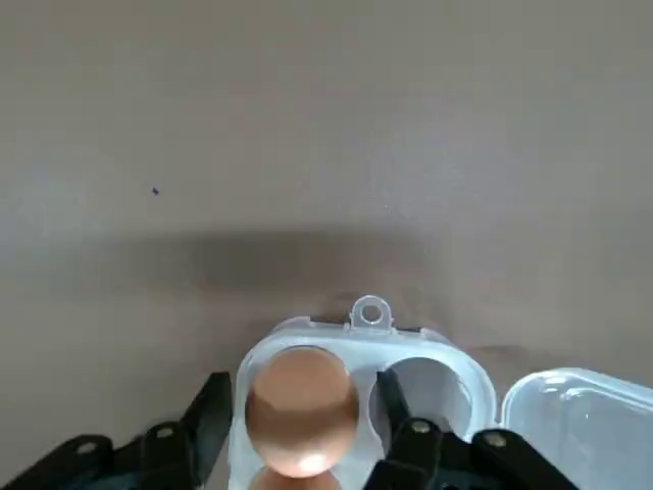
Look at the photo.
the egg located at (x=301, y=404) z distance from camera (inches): 5.4
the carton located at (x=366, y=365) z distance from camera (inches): 6.2
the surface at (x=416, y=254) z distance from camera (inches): 7.2
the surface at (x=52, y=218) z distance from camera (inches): 7.5
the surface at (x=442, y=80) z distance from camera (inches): 7.0
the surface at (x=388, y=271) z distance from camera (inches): 7.2
